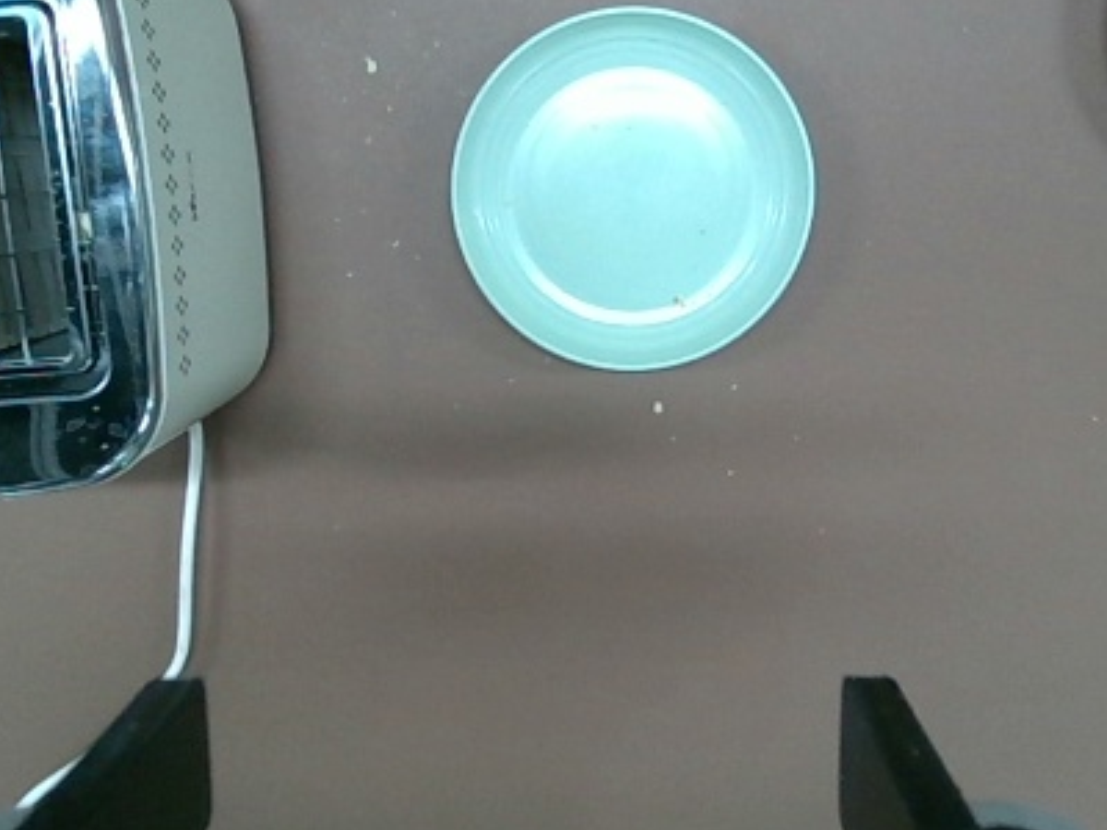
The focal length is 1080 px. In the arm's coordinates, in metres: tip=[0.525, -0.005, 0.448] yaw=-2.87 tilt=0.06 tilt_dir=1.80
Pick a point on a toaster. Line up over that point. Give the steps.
Toaster: at (67, 59)
Where the gripper would land: (580, 285)
Gap right in the image: about -0.194 m
Gap up in the image: about 0.118 m
Image right, in the arm's axes = (cos(yaw), sin(yaw)) = (cos(-2.87), sin(-2.87)) = (-0.963, -0.268)
Image up, in the arm's axes = (-sin(yaw), cos(yaw)) = (0.268, -0.963)
Move = gap right * image right + gap up * image up = -0.194 * (-0.963, -0.268) + 0.118 * (0.268, -0.963) = (0.218, -0.062) m
Goal = tip + move = (0.525, -0.005) + (0.218, -0.062) = (0.743, -0.067) m
Length of the move = sqrt(0.218^2 + (-0.062)^2) = 0.227 m
Already lined up (within 0.02 m)? 0.227 >= 0.02, so no
